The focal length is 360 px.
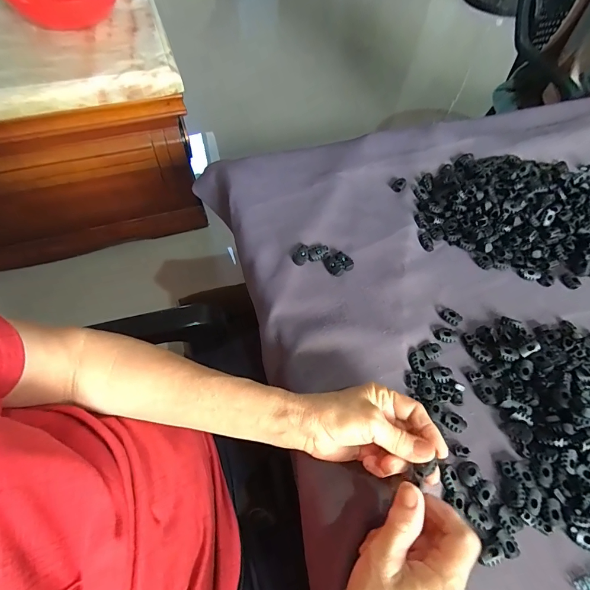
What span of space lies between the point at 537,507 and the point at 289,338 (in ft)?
0.883

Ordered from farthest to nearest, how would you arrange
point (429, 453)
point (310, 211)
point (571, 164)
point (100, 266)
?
point (100, 266), point (571, 164), point (310, 211), point (429, 453)

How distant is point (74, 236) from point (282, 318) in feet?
3.027

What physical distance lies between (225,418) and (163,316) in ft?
0.555

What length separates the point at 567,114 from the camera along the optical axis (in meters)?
0.647

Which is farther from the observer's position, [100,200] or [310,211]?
[100,200]

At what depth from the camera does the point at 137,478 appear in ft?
0.934

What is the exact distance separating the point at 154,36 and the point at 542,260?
2.985 ft

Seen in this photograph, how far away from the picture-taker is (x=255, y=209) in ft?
1.590

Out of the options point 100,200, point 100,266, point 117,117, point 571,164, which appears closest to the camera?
point 571,164

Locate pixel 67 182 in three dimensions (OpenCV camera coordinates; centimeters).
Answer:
(-54.3, -27.0, 85.0)

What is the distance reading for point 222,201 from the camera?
1.807 ft

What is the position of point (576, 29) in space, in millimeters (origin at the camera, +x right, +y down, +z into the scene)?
(622, -587, 787)

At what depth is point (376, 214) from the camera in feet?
1.579

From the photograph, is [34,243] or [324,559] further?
[34,243]

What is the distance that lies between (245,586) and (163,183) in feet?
2.994

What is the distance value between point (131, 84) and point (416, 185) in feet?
2.069

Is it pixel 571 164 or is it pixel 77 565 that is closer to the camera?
pixel 77 565

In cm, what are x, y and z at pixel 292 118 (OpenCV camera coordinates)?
(-1.0, -84.5, 169.9)

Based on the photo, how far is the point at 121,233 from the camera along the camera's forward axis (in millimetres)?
1088

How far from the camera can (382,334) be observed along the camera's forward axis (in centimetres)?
38.4

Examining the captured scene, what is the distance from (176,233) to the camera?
3.760ft

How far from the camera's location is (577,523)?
1.008ft
